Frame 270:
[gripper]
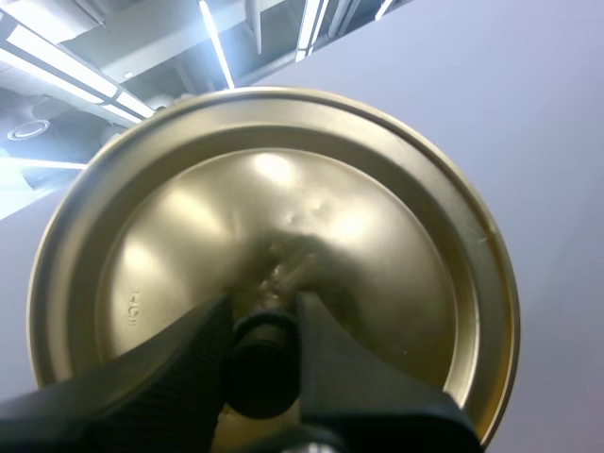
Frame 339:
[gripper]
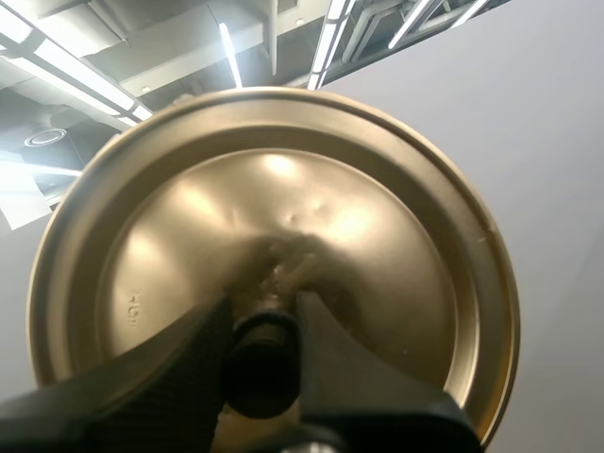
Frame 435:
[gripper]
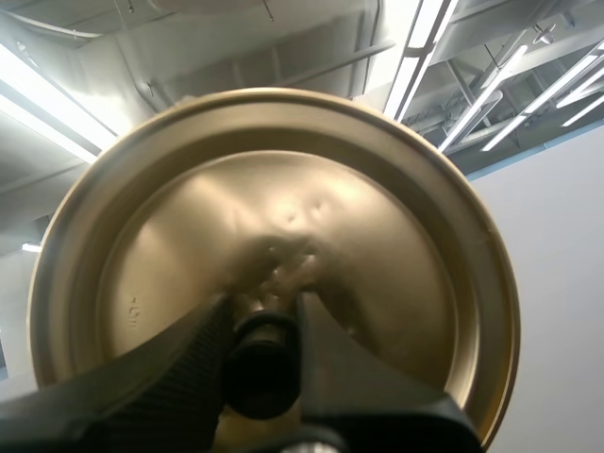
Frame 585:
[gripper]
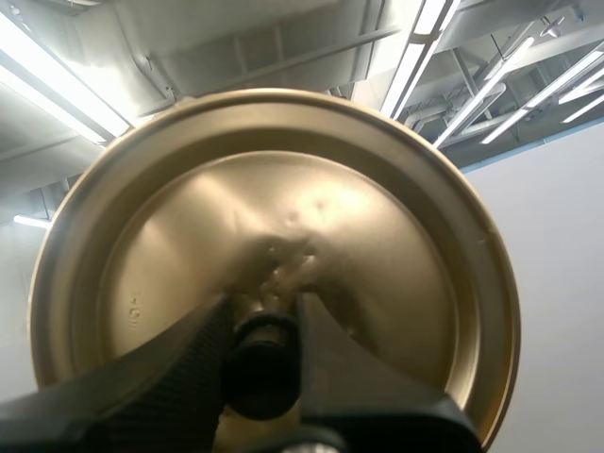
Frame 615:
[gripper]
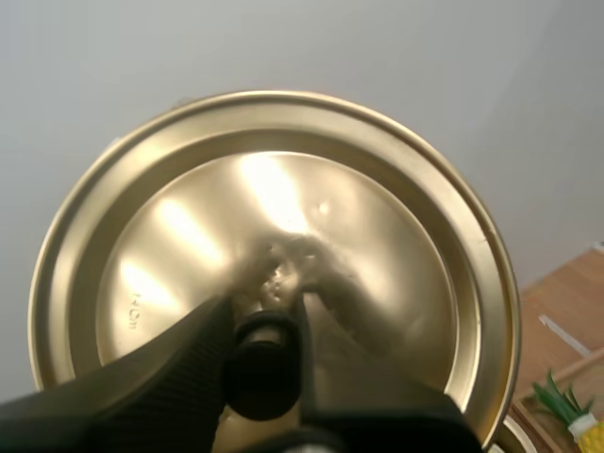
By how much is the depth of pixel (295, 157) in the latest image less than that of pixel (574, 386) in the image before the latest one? 38.4 cm
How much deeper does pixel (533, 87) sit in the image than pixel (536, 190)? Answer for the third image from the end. Approximately 445.9 cm
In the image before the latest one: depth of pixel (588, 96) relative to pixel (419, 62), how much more Approximately 281.6 cm
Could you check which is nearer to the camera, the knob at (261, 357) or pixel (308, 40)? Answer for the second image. The knob at (261, 357)
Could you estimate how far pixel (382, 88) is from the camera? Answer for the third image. Approximately 313.7 cm
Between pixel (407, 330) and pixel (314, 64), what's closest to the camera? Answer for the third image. Pixel (407, 330)
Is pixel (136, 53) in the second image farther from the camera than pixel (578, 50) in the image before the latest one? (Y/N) N
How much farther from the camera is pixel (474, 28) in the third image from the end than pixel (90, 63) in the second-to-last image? 69.5 cm
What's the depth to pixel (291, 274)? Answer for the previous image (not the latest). Approximately 14.2 cm
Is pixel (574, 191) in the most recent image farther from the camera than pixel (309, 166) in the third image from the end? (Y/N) Y
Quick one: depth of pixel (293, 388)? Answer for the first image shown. Approximately 10.9 cm
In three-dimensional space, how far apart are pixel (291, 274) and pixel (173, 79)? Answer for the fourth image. Approximately 210.0 cm
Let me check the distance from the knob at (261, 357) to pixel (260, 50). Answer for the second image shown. Approximately 462.7 cm
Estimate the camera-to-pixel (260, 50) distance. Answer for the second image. Approximately 421.5 cm
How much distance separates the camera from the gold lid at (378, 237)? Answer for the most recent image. Approximately 14.5 cm
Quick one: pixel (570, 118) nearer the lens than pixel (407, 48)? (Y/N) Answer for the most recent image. N
